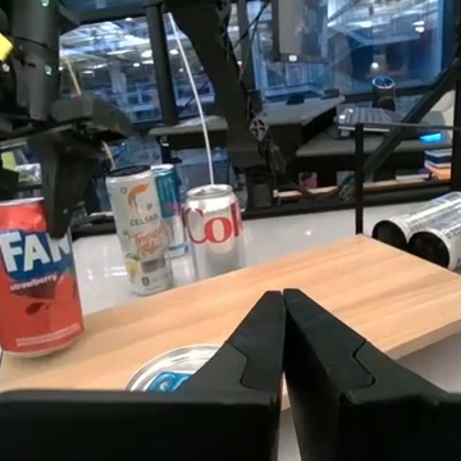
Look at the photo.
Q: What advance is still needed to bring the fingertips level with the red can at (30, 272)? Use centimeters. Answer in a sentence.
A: Ignoring sideways offset, the red can at (30, 272) is ahead of the fingertips along the tool axis by 18.9 centimeters.
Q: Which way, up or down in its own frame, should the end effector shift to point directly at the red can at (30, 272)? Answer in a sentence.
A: In gripper coordinates, the vertical direction toward the red can at (30, 272) is down.
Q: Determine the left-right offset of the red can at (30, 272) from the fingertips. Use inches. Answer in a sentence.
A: For the fingers to line up with the red can at (30, 272), the hand should shift 6.7 inches left.
